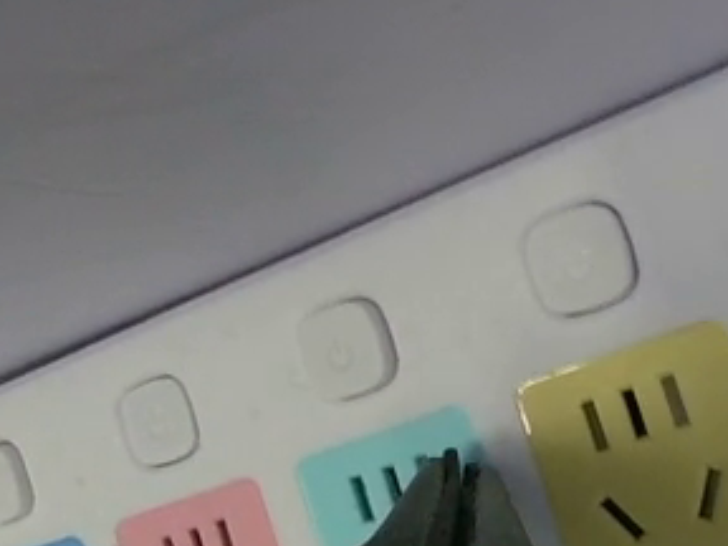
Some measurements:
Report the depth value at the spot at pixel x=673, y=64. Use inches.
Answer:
approx. 5.0 inches
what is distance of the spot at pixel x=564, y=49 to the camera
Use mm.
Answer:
approx. 113 millimeters
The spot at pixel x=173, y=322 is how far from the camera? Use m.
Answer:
approx. 0.180 meters
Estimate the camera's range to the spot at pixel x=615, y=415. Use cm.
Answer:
approx. 14.0 centimeters
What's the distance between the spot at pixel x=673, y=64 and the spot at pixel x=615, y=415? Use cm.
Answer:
approx. 5.0 centimeters
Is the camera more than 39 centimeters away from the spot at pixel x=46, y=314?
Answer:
nope
